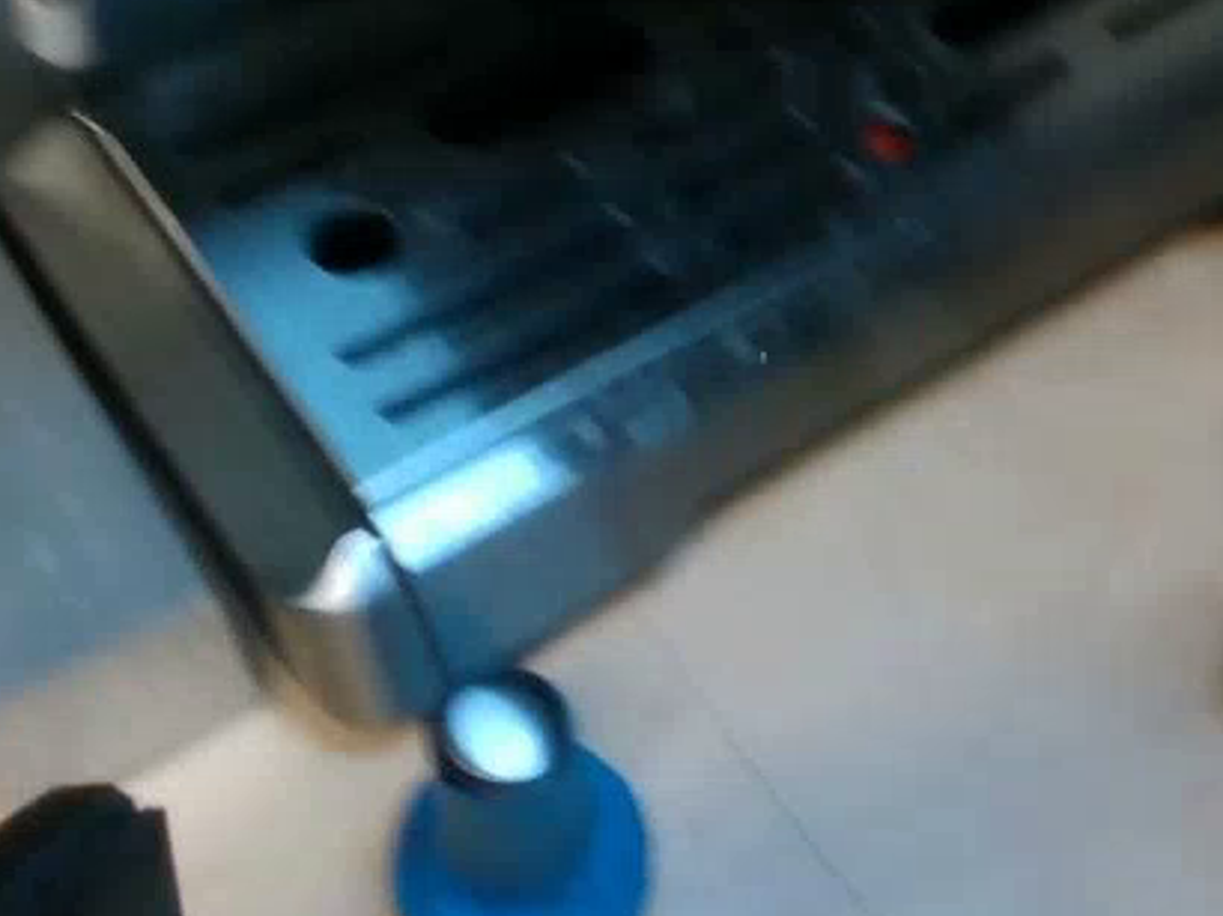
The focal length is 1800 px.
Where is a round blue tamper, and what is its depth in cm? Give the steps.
Location: (523, 836)
Edge pixels: (401, 832), (642, 832)
Size in pixels = 642 − 401 = 241 px
True size ≈ 4.6 cm
Depth = focal length × true size / size in pixels = 1800 × 4.6 / 241 = 34.4 cm
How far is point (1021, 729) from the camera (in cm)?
38.5
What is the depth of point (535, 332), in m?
0.359
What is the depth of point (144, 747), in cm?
35.9
